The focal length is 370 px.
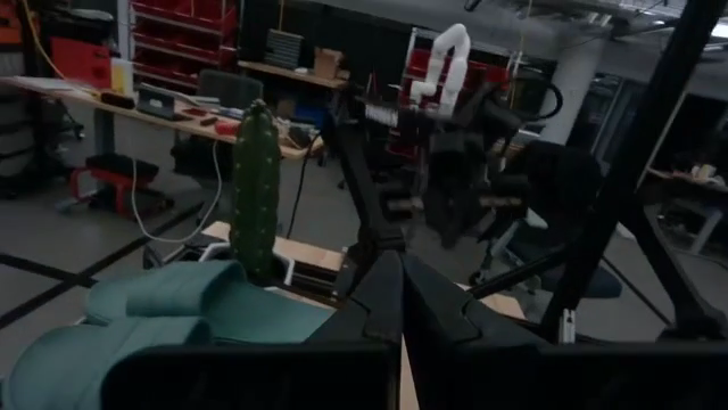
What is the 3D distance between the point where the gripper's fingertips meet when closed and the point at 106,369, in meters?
0.264

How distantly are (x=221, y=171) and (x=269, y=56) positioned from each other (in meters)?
2.993

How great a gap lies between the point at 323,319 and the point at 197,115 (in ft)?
7.124

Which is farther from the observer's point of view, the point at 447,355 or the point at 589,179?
the point at 589,179

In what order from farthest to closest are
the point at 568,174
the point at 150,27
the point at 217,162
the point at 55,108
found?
1. the point at 150,27
2. the point at 55,108
3. the point at 217,162
4. the point at 568,174

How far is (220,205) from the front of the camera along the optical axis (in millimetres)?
2910

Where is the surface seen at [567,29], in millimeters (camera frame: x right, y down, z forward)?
(2572, -2300, 4672)

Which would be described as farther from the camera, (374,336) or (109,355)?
(109,355)

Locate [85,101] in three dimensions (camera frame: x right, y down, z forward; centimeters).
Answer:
(-157.1, -59.8, 204.0)

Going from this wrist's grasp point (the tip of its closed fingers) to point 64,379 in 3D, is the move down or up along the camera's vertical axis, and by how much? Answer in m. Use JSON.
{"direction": "down", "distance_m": 0.102}

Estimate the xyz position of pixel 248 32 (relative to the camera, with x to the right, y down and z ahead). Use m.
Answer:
(-1.520, -2.272, 4.722)

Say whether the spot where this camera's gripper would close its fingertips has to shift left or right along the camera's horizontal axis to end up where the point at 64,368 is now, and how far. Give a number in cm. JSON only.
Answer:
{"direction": "left", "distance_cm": 22.9}

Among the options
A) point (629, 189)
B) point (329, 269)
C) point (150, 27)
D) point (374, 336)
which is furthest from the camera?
point (150, 27)

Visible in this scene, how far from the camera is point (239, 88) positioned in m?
2.742

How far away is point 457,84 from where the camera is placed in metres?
2.250

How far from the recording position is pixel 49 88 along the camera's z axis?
210.2 cm

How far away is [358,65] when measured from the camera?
468.2 cm

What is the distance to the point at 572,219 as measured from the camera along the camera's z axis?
6.812ft

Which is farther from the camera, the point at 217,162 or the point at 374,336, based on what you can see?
the point at 217,162

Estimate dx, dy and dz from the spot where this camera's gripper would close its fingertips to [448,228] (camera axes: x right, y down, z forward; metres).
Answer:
(0.091, 0.005, 0.344)

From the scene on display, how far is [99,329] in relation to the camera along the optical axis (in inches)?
11.68

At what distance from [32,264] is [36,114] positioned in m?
1.225

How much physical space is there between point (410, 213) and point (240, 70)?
4911mm

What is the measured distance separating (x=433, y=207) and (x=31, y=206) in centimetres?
300.7

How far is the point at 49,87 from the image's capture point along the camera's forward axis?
210.2 centimetres

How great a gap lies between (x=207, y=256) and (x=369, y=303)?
51.6 centimetres

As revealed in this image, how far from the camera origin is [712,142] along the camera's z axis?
4.543 m
